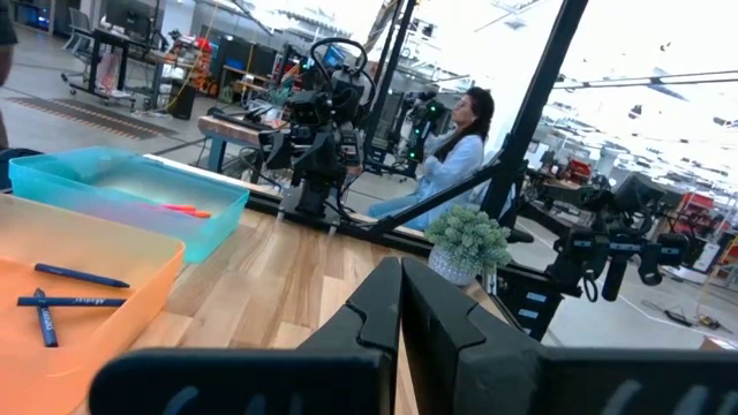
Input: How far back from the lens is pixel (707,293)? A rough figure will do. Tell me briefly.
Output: It's roughly 503 centimeters from the lens.
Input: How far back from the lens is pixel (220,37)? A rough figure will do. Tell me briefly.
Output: It's roughly 438 centimeters from the lens.
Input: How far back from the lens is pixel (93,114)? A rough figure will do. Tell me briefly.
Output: It's roughly 391 centimeters from the lens.
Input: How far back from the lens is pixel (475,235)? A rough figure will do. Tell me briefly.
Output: It's roughly 65 centimeters from the lens.
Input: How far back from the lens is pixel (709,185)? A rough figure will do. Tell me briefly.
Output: It's roughly 428 centimeters from the lens.
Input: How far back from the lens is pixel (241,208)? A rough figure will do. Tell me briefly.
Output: It's roughly 62 centimeters from the lens.
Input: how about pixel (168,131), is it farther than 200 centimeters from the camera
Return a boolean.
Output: True
